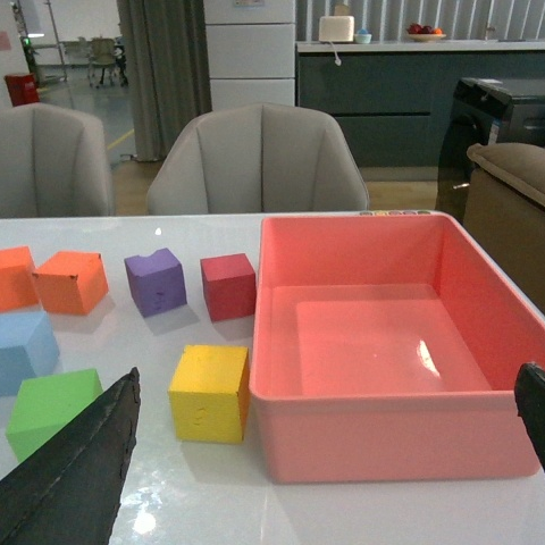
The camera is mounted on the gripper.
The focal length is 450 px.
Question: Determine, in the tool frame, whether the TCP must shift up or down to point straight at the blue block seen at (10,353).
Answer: down

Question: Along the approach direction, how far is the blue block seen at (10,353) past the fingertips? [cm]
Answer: 26.0

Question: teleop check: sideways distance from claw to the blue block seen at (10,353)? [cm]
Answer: 26.0 left

